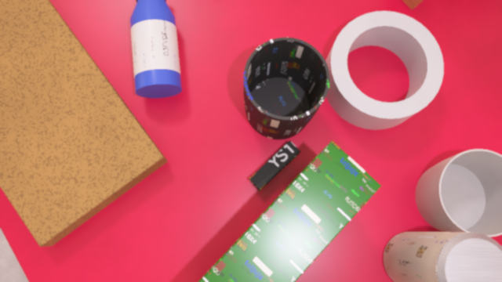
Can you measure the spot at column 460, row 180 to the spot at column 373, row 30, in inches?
~6.7 inches
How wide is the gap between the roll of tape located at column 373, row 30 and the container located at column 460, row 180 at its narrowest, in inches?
~2.0 inches
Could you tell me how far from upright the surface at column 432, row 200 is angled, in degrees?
~2 degrees
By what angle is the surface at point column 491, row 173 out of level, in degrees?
~87 degrees
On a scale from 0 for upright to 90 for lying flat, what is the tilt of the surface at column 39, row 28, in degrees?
~90 degrees
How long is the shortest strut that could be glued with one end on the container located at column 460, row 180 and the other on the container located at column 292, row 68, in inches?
~4.7 inches
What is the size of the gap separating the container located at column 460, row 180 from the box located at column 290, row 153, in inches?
~4.7 inches
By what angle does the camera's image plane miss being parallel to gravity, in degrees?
~79 degrees
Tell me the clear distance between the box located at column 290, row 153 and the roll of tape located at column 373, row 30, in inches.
~2.3 inches
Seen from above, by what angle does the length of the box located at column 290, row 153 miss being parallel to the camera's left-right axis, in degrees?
~43 degrees
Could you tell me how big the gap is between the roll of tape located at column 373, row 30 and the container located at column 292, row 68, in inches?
~0.6 inches
